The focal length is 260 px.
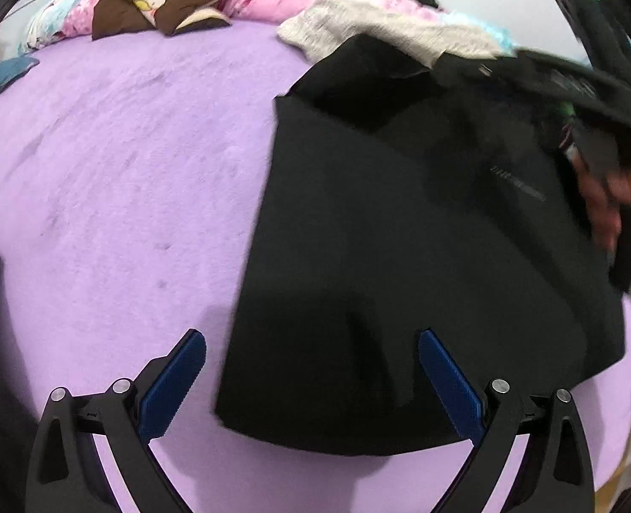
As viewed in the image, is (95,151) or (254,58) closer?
(95,151)

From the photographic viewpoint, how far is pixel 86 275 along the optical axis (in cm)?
12.9

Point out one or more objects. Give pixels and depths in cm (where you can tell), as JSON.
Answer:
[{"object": "purple bedspread", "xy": [115, 189], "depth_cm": 16.3}, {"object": "black garment", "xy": [399, 249]}]

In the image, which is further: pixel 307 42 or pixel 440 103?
pixel 307 42

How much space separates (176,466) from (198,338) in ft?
0.29

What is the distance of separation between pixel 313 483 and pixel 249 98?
359 mm

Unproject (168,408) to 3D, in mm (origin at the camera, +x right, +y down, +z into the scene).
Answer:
(-52, 53, 71)

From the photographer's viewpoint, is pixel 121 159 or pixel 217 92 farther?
pixel 217 92

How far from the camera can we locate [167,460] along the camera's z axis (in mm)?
100

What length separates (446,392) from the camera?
0.08 m

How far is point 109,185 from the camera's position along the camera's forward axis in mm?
162

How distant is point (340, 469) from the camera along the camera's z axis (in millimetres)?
134

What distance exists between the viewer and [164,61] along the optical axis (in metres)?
0.27

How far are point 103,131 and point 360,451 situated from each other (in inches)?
14.26

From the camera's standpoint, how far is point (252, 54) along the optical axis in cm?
31.0

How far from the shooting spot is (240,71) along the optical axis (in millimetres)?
278

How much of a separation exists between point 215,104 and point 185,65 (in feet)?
0.45

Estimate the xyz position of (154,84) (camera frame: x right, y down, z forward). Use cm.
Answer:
(-20.5, -22.5, 24.0)
